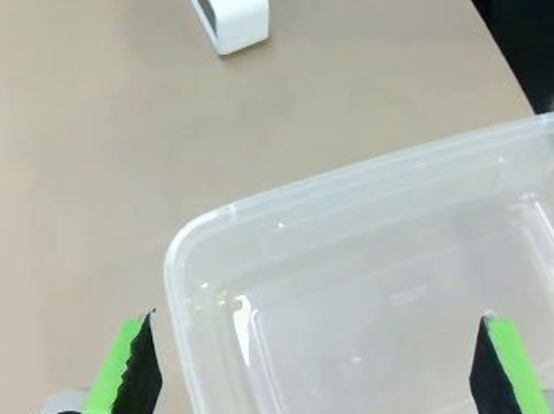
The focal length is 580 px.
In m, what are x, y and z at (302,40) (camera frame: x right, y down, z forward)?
(0.024, -0.153, 0.524)

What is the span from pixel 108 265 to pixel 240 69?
0.21 meters

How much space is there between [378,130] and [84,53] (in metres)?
0.28

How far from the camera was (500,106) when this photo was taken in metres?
0.50

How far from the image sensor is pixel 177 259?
0.34 m

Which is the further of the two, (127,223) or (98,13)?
(98,13)

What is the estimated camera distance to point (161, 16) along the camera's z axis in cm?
53.7

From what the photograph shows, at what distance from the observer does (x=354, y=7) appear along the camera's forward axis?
0.54 meters

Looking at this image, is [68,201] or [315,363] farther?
[68,201]

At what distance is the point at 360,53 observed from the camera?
51.8 centimetres

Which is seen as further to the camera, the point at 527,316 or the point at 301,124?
the point at 301,124

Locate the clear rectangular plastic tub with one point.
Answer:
(413,161)

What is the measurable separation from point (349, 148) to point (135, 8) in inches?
10.04

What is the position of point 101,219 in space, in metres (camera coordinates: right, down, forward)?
(-0.142, 0.011, 0.461)

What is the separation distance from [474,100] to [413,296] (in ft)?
0.63

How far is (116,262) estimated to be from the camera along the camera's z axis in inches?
17.63

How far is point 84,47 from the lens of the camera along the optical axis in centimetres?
52.5

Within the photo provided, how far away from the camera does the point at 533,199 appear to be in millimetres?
455
